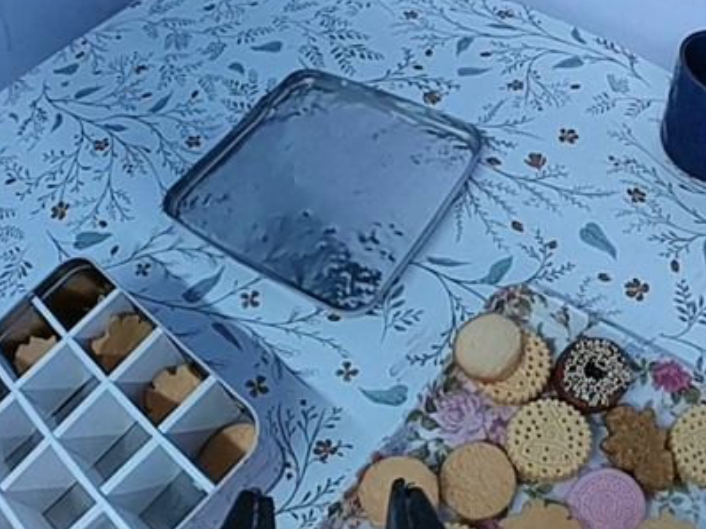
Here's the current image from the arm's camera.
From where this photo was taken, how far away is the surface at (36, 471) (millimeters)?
293 millimeters

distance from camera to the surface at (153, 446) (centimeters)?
28.9 centimeters

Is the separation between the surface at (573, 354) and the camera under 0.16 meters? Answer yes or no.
no

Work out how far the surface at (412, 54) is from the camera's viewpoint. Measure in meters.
0.519 meters

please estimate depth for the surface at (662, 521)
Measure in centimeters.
26.9 centimeters

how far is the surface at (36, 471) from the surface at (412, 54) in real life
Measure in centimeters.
44.4 centimeters

